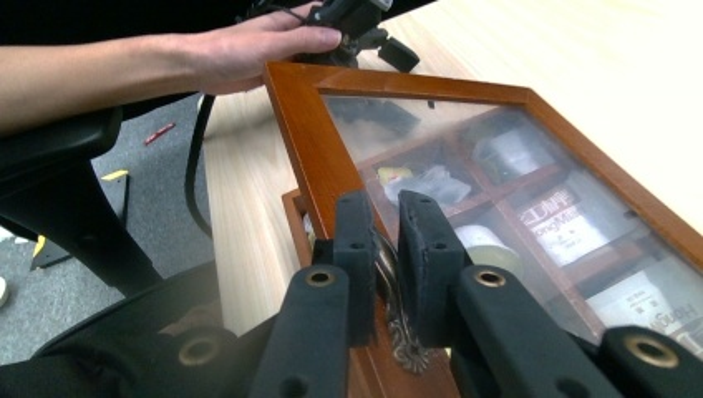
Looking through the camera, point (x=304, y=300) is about 7 cm away.
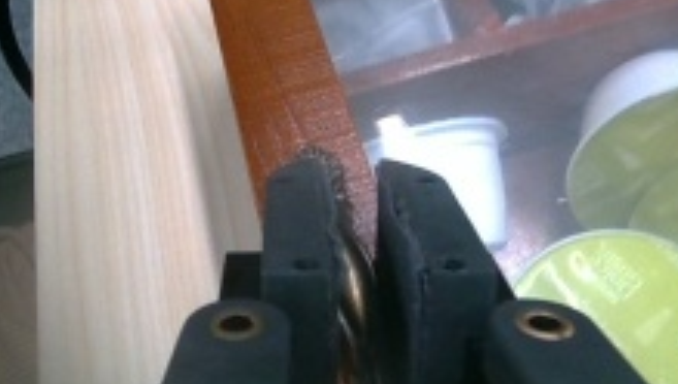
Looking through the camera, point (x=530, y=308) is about 8 cm away.
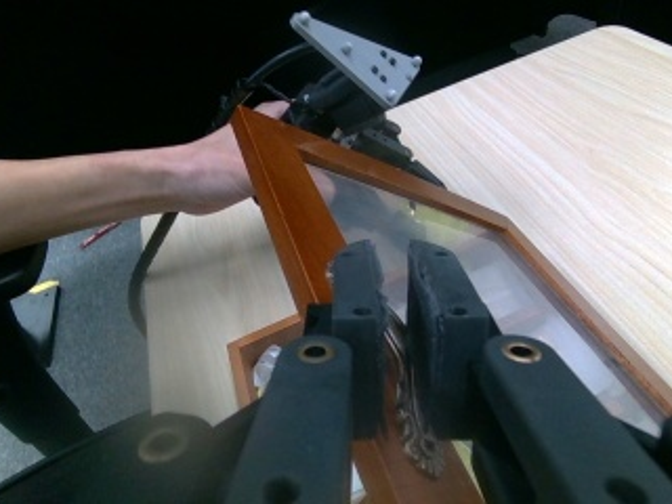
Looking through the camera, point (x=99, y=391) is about 122 cm away.
